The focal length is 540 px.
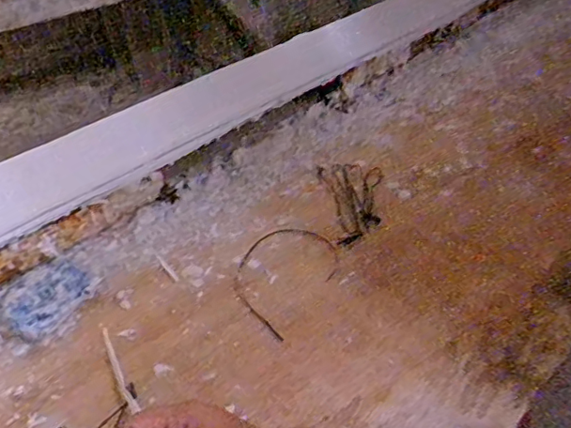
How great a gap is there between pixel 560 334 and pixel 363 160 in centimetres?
33.0

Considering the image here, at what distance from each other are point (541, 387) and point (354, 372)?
16.3 centimetres

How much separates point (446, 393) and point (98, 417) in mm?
301

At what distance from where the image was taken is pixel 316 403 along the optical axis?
18.45 inches

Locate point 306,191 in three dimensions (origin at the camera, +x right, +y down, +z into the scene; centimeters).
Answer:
(2.7, -2.9, 69.0)

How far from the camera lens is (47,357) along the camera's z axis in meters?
0.494

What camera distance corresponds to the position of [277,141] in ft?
2.479

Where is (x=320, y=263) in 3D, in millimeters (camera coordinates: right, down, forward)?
(39, 55, 606)

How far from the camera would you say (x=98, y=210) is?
597 millimetres

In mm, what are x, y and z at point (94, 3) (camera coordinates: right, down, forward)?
(-493, -544, 1394)

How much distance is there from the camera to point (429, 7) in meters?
1.131

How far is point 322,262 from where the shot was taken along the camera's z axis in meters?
0.606

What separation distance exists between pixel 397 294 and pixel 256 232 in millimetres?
175

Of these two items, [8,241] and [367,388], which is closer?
[367,388]

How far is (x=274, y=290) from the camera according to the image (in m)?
0.568

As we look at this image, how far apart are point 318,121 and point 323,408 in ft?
1.529

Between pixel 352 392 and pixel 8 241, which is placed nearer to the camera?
pixel 352 392

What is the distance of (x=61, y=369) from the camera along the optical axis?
1.596 ft

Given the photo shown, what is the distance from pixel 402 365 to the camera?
1.660ft

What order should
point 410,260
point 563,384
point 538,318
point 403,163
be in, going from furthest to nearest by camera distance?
point 403,163
point 410,260
point 538,318
point 563,384

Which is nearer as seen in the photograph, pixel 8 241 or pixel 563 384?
pixel 563 384

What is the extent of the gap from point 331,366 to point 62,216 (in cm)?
31.9

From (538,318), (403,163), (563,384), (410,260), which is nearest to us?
(563,384)
